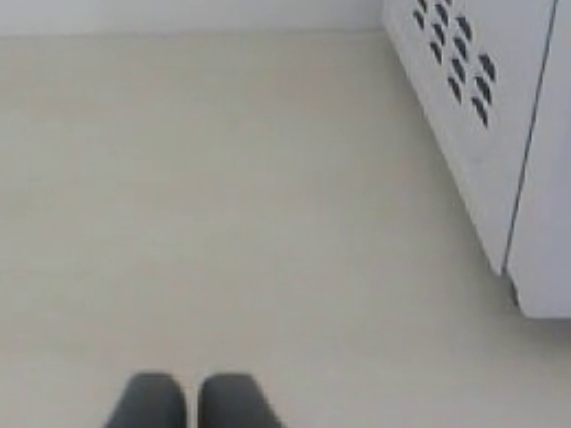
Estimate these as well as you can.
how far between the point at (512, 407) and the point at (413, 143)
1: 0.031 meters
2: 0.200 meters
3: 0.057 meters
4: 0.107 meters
2
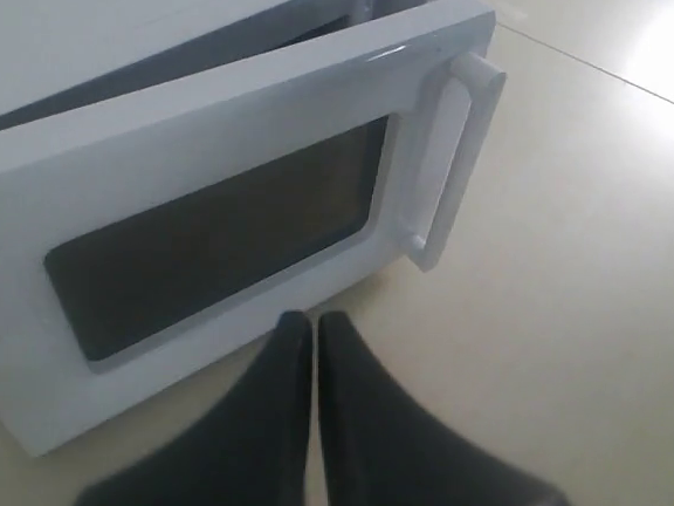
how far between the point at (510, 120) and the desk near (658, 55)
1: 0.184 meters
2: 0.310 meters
2
